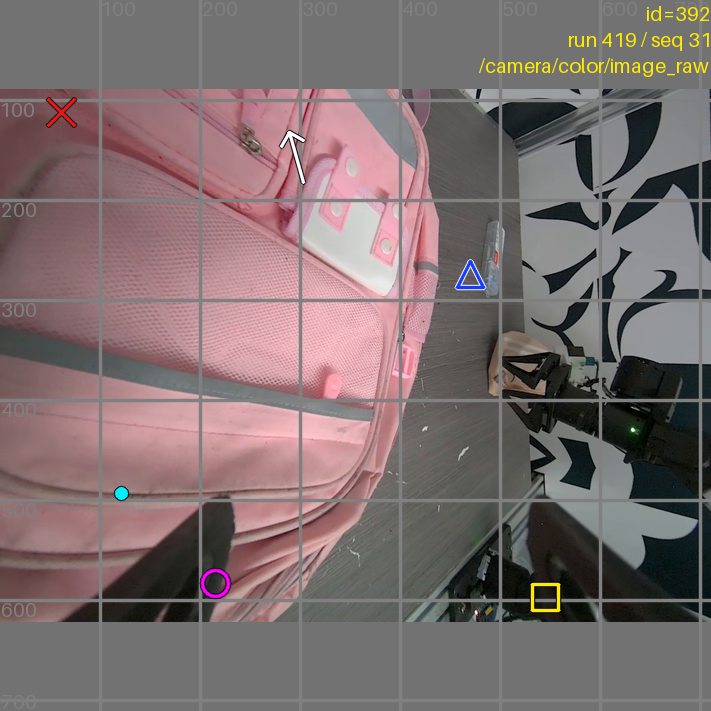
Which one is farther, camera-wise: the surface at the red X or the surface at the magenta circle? the surface at the red X
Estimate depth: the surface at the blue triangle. approximately 49.9 cm
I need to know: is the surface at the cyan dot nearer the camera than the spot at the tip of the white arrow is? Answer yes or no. yes
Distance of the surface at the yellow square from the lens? approximately 8.4 cm
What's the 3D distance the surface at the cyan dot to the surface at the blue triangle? approximately 49.8 cm
